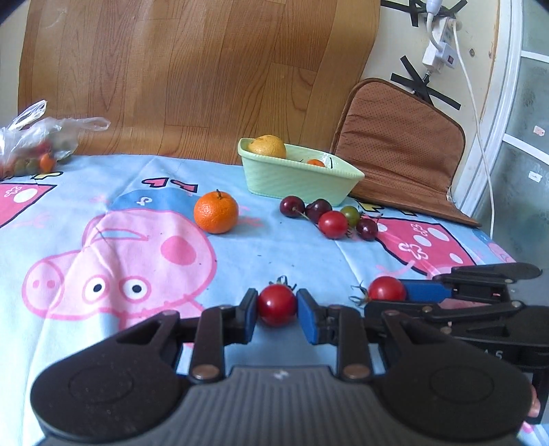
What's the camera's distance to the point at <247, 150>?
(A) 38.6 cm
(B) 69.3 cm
A
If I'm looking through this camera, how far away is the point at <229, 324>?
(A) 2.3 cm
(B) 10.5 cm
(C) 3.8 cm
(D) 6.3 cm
B
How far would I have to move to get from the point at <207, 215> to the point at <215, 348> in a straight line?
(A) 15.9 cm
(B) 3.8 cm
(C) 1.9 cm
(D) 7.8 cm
A
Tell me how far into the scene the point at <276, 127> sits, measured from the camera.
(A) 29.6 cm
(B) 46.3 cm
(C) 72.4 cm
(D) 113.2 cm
B
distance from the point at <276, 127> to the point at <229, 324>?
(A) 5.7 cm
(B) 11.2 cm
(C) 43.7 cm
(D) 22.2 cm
C
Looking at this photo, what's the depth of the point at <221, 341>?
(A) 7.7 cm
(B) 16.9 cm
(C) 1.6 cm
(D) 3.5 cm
A
